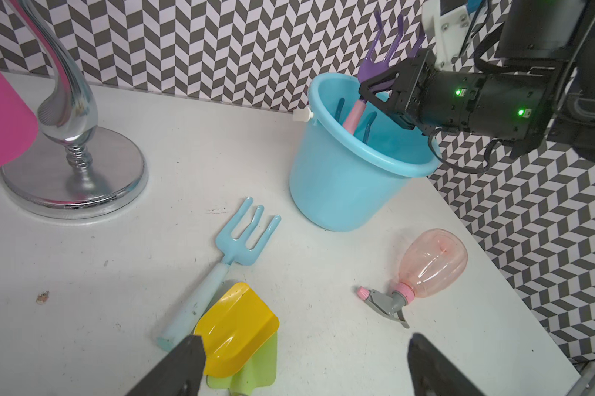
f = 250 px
Seen from the wrist camera, the bucket near 348,175 is offset from the fingertips by 8.4 cm to the right.
Looking down the gripper's axis, the fingertips are behind the yellow plastic scoop near 239,323 by 13.4 cm.
The pale blue fork near 242,255 is positioned to the gripper's left.
The left/right displacement of the yellow plastic scoop near 239,323 relative to the tool tip is 5.6 cm to the left.
Along the tool axis, the pale blue fork near 242,255 sits beyond the tool tip by 21.5 cm.
Looking down the gripper's axis, the fingertips are behind the green trowel near 257,375 by 9.8 cm.
